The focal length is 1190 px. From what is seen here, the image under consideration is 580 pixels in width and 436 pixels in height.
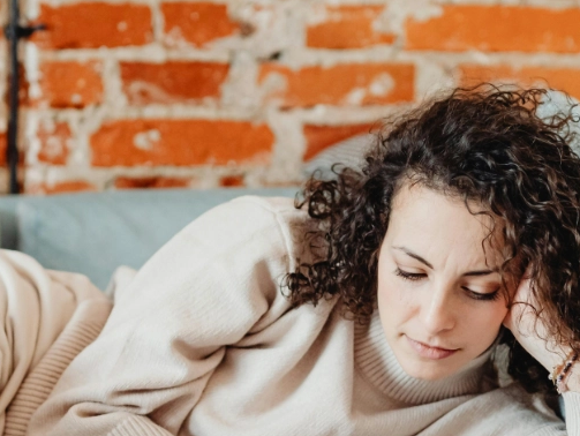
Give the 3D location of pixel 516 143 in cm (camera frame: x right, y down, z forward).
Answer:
(26, -8, 138)

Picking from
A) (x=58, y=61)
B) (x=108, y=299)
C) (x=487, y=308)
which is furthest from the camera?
(x=58, y=61)

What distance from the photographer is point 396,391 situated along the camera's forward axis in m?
1.49

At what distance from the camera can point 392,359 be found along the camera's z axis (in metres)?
1.47

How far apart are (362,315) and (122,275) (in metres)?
0.37

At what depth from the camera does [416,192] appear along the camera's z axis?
1.39 m

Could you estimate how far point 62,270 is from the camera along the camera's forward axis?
5.76 feet

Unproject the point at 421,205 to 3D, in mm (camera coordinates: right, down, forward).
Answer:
(149, -13, 1370)

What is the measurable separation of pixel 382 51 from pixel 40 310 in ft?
2.73

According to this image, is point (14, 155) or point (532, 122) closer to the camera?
point (532, 122)

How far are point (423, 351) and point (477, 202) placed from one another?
0.59 ft

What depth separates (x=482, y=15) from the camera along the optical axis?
83.9 inches

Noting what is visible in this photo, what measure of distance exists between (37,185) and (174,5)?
379 mm

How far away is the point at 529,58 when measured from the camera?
215 cm

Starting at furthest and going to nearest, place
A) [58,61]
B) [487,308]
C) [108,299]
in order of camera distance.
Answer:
1. [58,61]
2. [108,299]
3. [487,308]

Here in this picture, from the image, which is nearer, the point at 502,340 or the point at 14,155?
the point at 502,340

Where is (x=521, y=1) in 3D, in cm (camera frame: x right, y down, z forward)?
(41, -38, 215)

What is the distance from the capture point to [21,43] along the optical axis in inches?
78.3

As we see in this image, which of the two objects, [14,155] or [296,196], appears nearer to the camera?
[296,196]

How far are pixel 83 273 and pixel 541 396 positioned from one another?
682mm

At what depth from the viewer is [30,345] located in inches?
60.0

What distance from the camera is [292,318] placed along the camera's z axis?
1472 mm

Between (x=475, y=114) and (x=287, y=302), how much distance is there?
320mm
